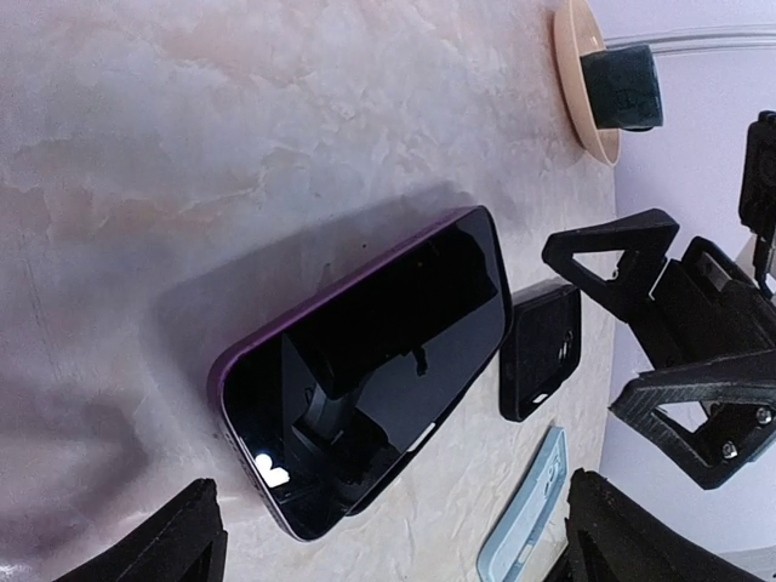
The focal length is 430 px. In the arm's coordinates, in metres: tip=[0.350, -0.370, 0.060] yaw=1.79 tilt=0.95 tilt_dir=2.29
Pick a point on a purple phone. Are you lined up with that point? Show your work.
Purple phone: pixel (330, 397)
Where the gripper would land, going straight down: (304, 465)
Offset right in the image ≈ 0.011 m
Offset up in the image ≈ 0.019 m
Image right, in the arm's axes = (cos(yaw), sin(yaw)) = (cos(1.79), sin(1.79)) = (-0.217, 0.976)
Image up, in the arm's axes = (-sin(yaw), cos(yaw)) = (-0.976, -0.217)
Move = offset right × image right + offset up × image up = 0.011 × (-0.217, 0.976) + 0.019 × (-0.976, -0.217) = (-0.021, 0.007) m
Target = tip + move = (0.350, -0.370) + (-0.021, 0.007) = (0.329, -0.363) m
Distance to move = √((-0.021)² + 0.007²) = 0.022 m
Lined up (within 0.02 m)? 0.022 ≥ 0.02, so no
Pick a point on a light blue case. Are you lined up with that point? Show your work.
Light blue case: pixel (505, 540)
Where the gripper would land, going straight down: (304, 465)
Offset right in the image ≈ 0.173 m
Offset up in the image ≈ -0.135 m
Image right, in the arm's axes = (cos(yaw), sin(yaw)) = (cos(1.79), sin(1.79)) = (-0.217, 0.976)
Image up, in the arm's axes = (-sin(yaw), cos(yaw)) = (-0.976, -0.217)
Move = offset right × image right + offset up × image up = 0.173 × (-0.217, 0.976) + (-0.135) × (-0.976, -0.217) = (0.094, 0.198) m
Target = tip + move = (0.350, -0.370) + (0.094, 0.198) = (0.444, -0.172) m
Distance to move = √(0.094² + 0.198²) = 0.219 m
Lined up (within 0.02 m)? 0.219 ≥ 0.02, so no
